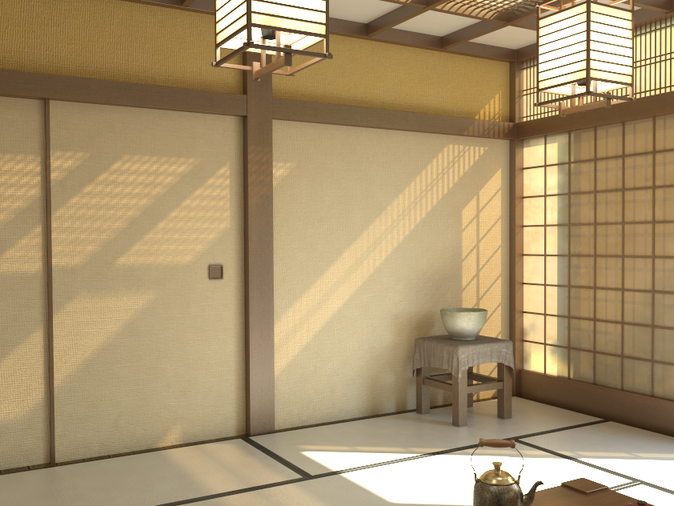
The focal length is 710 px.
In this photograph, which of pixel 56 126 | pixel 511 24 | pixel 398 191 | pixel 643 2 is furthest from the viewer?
pixel 398 191

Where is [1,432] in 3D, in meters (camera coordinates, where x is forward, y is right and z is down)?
(4.22, -2.01, 1.08)

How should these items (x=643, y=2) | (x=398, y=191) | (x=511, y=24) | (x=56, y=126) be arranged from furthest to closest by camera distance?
(x=398, y=191) → (x=511, y=24) → (x=643, y=2) → (x=56, y=126)

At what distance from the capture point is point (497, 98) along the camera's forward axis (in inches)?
242

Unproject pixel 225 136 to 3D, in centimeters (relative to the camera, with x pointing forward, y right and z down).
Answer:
(490, -77, -80)

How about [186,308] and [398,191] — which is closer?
[186,308]

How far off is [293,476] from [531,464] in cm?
144

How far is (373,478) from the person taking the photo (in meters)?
4.03

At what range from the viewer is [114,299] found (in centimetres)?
453

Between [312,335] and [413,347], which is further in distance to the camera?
[413,347]

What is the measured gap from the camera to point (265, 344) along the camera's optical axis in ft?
16.3

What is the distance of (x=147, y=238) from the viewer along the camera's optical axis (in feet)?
15.2

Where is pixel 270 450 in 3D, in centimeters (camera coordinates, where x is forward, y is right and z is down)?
(457, -43, 128)

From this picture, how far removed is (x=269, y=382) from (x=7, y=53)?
8.81ft

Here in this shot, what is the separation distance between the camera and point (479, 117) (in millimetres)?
6044

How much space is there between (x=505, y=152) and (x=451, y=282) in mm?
1263

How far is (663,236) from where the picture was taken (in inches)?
199

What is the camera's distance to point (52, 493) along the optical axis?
12.4 feet

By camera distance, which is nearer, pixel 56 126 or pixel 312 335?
pixel 56 126

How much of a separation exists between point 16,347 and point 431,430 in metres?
2.81

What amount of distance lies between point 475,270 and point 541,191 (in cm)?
86

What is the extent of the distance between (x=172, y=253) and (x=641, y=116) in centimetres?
343

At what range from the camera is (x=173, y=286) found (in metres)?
4.72
